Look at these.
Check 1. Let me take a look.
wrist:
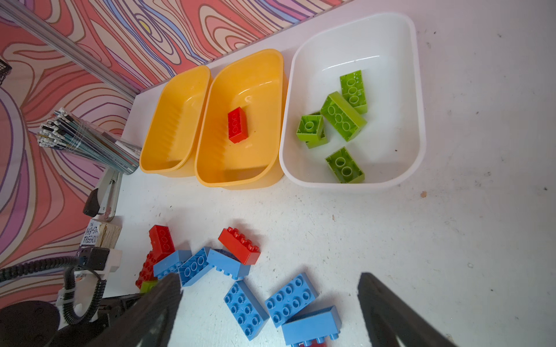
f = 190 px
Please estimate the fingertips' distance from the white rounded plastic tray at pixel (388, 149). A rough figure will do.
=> 26 cm
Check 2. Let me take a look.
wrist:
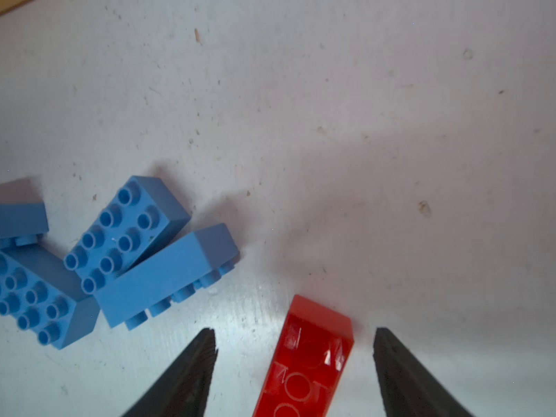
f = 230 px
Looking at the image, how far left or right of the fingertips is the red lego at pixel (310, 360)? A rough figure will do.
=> 1 cm to the right
